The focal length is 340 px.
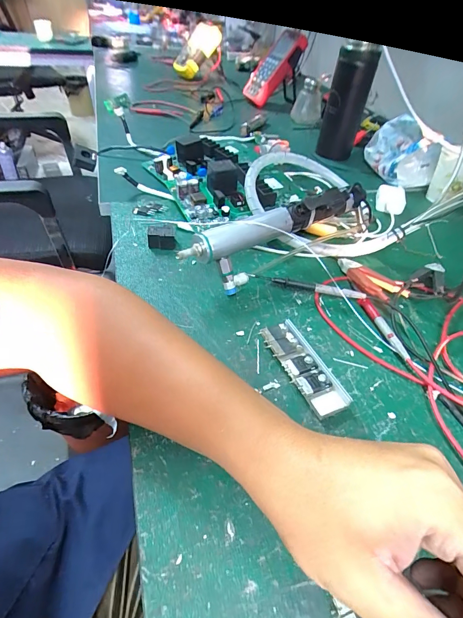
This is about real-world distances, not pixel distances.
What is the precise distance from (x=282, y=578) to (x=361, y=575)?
0.077 metres

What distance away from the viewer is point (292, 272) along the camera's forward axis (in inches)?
16.42

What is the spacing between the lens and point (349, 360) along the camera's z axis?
32.4 centimetres

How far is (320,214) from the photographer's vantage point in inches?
15.85

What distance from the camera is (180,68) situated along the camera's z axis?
43.29 inches

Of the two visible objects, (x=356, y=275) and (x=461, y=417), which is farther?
(x=356, y=275)

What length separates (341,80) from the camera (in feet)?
2.038

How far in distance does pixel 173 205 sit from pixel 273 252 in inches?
6.84

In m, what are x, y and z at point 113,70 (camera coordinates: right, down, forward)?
(-0.401, -0.813, 1.170)

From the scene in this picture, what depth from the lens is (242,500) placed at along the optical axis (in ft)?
0.749

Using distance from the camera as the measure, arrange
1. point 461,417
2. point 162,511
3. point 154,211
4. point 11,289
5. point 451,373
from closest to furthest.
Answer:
point 162,511, point 11,289, point 461,417, point 451,373, point 154,211

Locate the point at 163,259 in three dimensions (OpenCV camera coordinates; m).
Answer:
(-0.082, -0.059, 0.409)

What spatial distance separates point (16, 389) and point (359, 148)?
1.187 metres

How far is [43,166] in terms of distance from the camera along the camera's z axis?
5.767 ft

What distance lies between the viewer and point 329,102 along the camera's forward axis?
66.0cm

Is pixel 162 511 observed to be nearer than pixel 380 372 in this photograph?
Yes

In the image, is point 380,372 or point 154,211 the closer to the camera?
point 380,372

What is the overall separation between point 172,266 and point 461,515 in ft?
1.106

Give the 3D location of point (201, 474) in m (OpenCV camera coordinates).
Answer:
(-0.021, 0.115, 0.238)

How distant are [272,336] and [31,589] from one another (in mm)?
329

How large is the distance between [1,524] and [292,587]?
1.043ft

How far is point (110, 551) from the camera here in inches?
13.97

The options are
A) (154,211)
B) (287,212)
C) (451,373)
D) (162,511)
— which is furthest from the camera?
(154,211)
